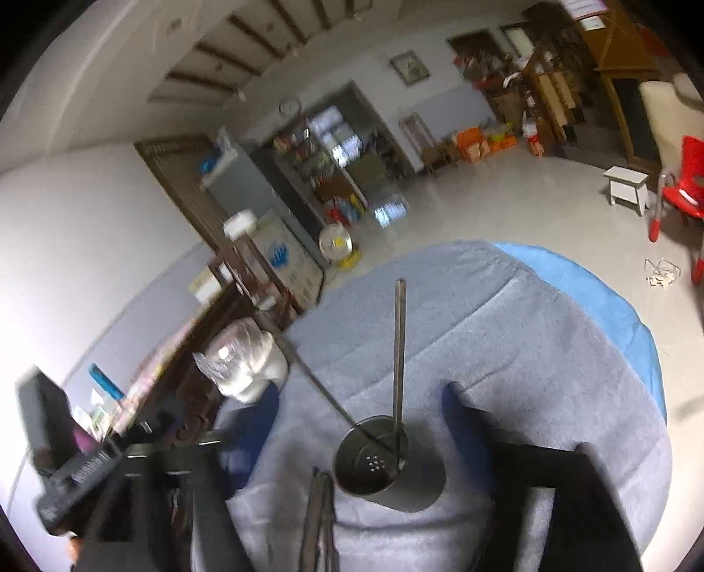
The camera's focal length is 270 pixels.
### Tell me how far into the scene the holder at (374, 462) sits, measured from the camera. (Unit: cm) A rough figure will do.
about 24 centimeters

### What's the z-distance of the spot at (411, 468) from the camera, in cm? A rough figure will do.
about 19 centimeters

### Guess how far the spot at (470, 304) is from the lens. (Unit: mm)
about 421 millimeters

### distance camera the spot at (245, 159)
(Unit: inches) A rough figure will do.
about 94 inches

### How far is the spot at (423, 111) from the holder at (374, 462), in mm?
about 4718 millimeters

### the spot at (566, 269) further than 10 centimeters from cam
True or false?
true

